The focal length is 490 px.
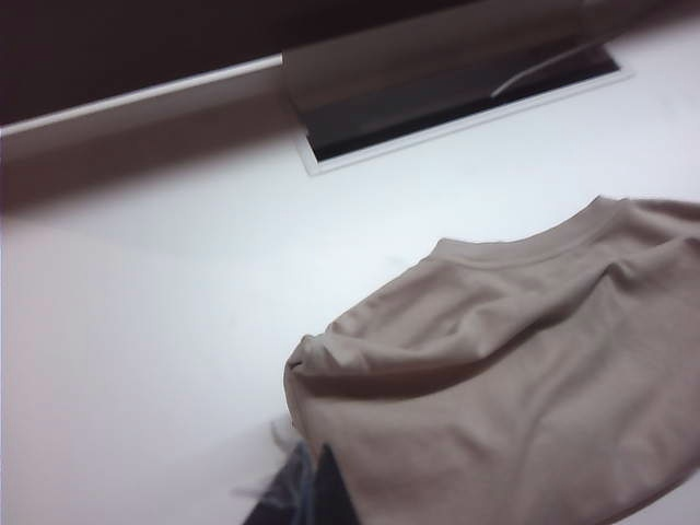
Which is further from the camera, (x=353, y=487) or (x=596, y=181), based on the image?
(x=596, y=181)

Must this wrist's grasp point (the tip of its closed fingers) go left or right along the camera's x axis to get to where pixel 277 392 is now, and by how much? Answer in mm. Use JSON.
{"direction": "left", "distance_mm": 57}

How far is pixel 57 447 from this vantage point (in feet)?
1.234

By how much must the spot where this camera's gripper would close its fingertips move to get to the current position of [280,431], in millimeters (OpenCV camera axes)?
(-52, 92, 291)

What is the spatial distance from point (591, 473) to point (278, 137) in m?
0.408

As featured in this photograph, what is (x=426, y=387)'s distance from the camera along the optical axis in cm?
37.5

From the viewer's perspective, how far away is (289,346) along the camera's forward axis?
416mm

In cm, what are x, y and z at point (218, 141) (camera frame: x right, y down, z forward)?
(-14.3, -12.4, 50.6)

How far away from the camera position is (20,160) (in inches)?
19.17

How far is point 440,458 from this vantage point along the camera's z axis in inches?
13.81

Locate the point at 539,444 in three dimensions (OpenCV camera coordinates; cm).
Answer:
(13.0, 13.0, 35.9)

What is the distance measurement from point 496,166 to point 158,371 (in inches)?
14.48

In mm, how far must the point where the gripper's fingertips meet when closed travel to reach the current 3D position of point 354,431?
265

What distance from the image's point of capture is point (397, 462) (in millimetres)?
348

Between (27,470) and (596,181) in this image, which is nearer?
(27,470)

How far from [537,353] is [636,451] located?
0.339 ft

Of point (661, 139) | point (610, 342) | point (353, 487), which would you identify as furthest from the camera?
point (661, 139)

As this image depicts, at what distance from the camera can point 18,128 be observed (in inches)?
19.82

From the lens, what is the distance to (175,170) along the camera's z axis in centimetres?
48.9

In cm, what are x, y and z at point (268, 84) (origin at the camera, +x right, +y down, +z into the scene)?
(-9.9, -19.5, 54.2)

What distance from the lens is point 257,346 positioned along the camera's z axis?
1.361ft

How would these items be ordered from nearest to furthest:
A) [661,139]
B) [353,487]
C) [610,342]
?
[353,487] < [610,342] < [661,139]

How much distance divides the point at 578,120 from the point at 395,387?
0.361 metres

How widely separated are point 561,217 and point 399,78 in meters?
0.232

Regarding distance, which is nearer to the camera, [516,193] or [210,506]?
[210,506]

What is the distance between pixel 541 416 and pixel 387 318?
140 millimetres

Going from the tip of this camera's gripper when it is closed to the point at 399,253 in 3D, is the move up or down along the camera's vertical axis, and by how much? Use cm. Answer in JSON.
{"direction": "up", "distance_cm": 4.8}
